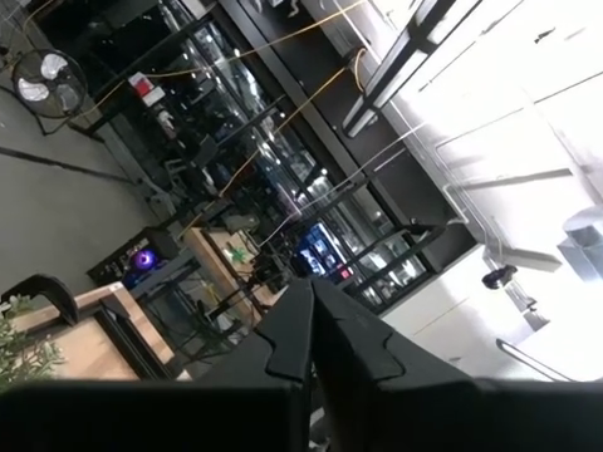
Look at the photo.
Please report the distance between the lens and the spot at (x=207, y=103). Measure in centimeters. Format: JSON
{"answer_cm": 429.1}
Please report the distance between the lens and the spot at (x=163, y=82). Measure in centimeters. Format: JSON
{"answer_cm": 429.1}
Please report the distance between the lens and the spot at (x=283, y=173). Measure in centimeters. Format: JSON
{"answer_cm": 428.6}
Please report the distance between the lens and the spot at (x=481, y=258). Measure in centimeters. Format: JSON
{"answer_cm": 414.3}
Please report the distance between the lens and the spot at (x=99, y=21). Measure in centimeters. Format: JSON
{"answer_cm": 427.8}
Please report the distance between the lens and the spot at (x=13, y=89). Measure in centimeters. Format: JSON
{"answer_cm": 350.9}
